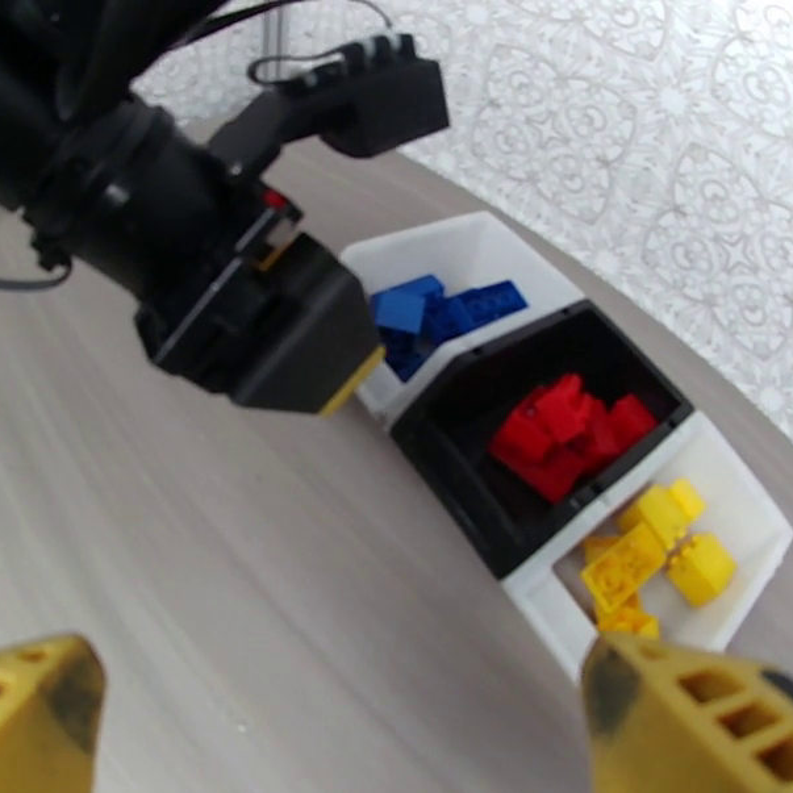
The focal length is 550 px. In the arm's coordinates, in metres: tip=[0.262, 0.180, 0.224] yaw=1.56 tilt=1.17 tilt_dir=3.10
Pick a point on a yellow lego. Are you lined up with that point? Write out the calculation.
Yellow lego: pixel (702, 567)
Where the gripper would land if lowered vertically: (324, 747)
Gap right in the image ≈ 0.253 m
Gap up in the image ≈ 0.087 m
Image right, in the arm's axes = (cos(yaw), sin(yaw)) = (cos(1.56), sin(1.56)) = (0.011, 1.000)
Image up, in the arm's axes = (-sin(yaw), cos(yaw)) = (-1.000, 0.011)
Move = gap right × image right + gap up × image up = 0.253 × (0.011, 1.000) + 0.087 × (-1.000, 0.011) = (-0.084, 0.254) m
New position = tip + move = (0.262, 0.180) + (-0.084, 0.254) = (0.178, 0.434) m
Length of the move = √((-0.084)² + 0.254²) = 0.268 m
Lined up (within 0.02 m)? 0.268 ≥ 0.02, so no
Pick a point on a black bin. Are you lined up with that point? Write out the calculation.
Black bin: pixel (556, 342)
Where the gripper would land if lowered vertically: (324, 747)
Gap right in the image ≈ 0.162 m
Gap up in the image ≈ 0.260 m
Image right, in the arm's axes = (cos(yaw), sin(yaw)) = (cos(1.56), sin(1.56)) = (0.011, 1.000)
Image up, in the arm's axes = (-sin(yaw), cos(yaw)) = (-1.000, 0.011)
Move = gap right × image right + gap up × image up = 0.162 × (0.011, 1.000) + 0.260 × (-1.000, 0.011) = (-0.258, 0.165) m
New position = tip + move = (0.262, 0.180) + (-0.258, 0.165) = (0.004, 0.345) m
Length of the move = √((-0.258)² + 0.165²) = 0.306 m
Lined up (within 0.02 m)? 0.306 ≥ 0.02, so no
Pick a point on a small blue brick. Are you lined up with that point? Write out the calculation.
Small blue brick: pixel (395, 309)
Where the gripper would land if lowered vertically: (324, 747)
Gap right in the image ≈ 0.041 m
Gap up in the image ≈ 0.275 m
Image right, in the arm's axes = (cos(yaw), sin(yaw)) = (cos(1.56), sin(1.56)) = (0.011, 1.000)
Image up, in the arm's axes = (-sin(yaw), cos(yaw)) = (-1.000, 0.011)
Move = gap right × image right + gap up × image up = 0.041 × (0.011, 1.000) + 0.275 × (-1.000, 0.011) = (-0.275, 0.044) m
New position = tip + move = (0.262, 0.180) + (-0.275, 0.044) = (-0.013, 0.224) m
Length of the move = √((-0.275)² + 0.044²) = 0.278 m
Lined up (within 0.02 m)? 0.278 ≥ 0.02, so no
